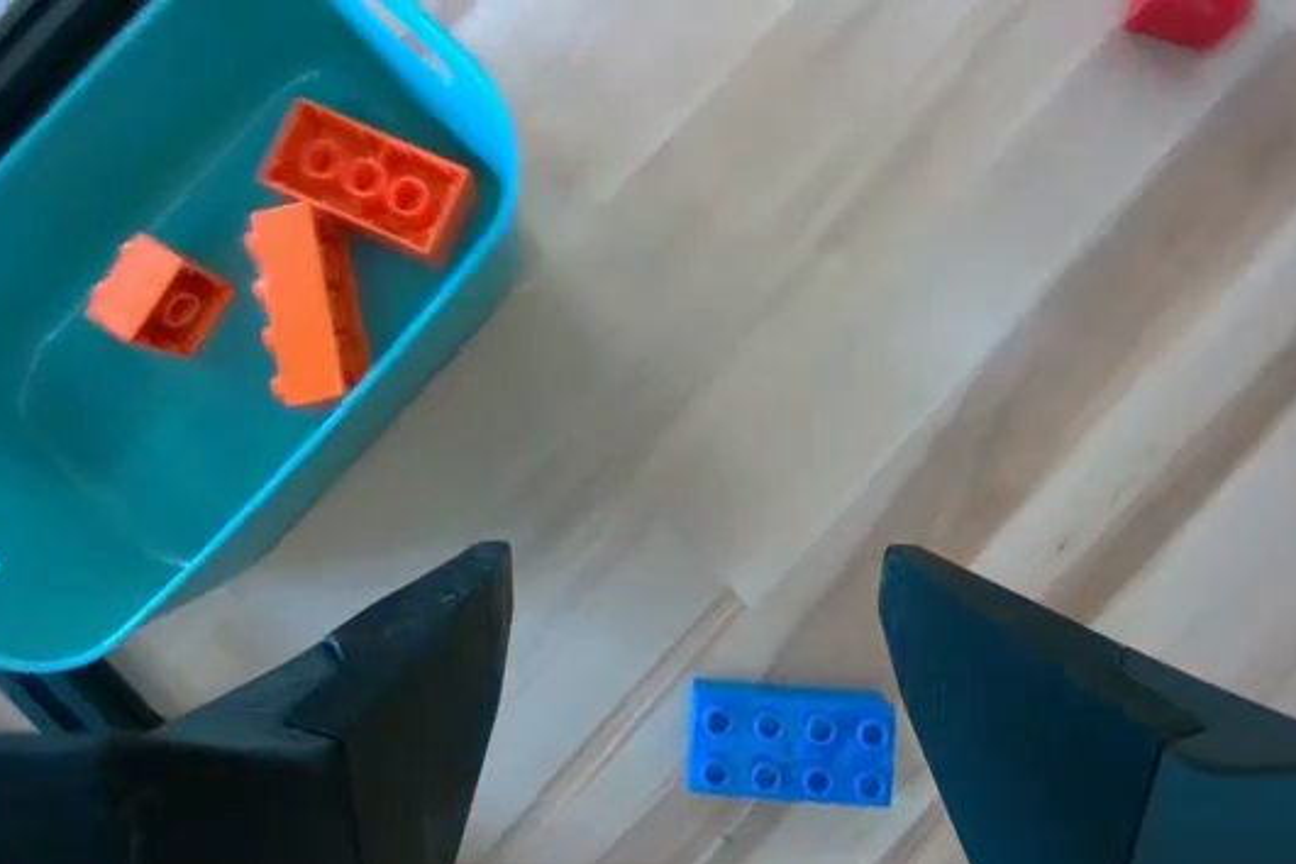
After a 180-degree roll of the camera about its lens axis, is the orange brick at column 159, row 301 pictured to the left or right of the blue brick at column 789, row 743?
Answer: right
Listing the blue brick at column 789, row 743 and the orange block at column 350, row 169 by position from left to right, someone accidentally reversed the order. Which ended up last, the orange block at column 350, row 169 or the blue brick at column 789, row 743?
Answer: the orange block
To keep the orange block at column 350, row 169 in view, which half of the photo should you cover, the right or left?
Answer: right
